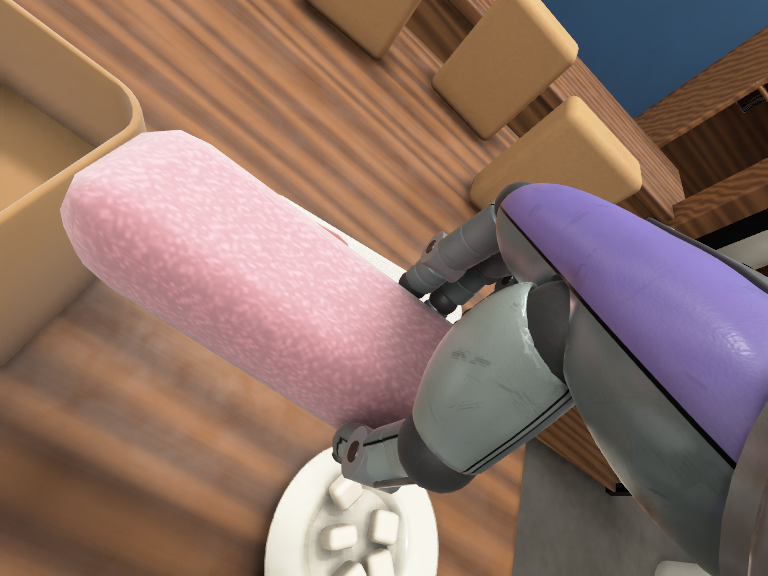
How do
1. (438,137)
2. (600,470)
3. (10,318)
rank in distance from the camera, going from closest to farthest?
1. (10,318)
2. (438,137)
3. (600,470)

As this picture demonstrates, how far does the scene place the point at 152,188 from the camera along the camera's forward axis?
0.409 ft

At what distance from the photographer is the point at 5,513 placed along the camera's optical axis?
10.38 inches

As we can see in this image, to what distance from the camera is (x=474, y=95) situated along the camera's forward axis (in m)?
0.776

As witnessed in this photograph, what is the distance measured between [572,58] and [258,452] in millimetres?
763

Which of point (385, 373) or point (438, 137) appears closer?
point (385, 373)

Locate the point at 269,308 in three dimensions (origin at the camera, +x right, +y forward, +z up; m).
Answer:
(-0.038, 0.130, -0.007)

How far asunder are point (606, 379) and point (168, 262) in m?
0.122

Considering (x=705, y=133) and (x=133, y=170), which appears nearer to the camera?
(x=133, y=170)

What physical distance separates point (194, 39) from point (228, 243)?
20.82 inches

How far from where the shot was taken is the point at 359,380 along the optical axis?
139mm

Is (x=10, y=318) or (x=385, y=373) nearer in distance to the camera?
(x=385, y=373)

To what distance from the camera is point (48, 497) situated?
0.278 meters

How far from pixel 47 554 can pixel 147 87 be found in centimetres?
44.6

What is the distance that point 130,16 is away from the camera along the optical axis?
1.553 feet

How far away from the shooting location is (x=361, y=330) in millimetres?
141

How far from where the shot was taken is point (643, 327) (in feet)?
0.197

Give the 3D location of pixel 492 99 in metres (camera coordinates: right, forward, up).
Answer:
(0.209, 0.767, 0.364)

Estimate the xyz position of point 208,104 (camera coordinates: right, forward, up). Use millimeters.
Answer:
(-214, 486, 224)

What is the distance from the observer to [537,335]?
0.257 ft

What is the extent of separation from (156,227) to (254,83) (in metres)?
0.505

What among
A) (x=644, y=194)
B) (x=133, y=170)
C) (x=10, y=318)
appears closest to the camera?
(x=133, y=170)

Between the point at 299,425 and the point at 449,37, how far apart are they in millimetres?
1411
